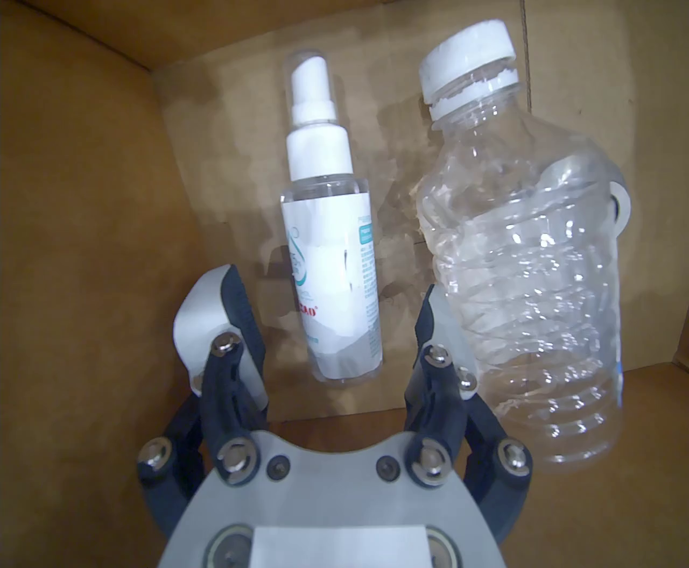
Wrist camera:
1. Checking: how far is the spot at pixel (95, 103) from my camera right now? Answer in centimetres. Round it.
8
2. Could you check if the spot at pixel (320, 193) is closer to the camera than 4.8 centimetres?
nope
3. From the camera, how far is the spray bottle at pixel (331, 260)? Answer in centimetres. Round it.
10
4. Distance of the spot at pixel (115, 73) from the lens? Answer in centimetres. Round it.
9
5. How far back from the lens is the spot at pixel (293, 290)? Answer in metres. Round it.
0.15
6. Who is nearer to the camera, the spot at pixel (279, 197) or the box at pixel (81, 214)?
box at pixel (81, 214)
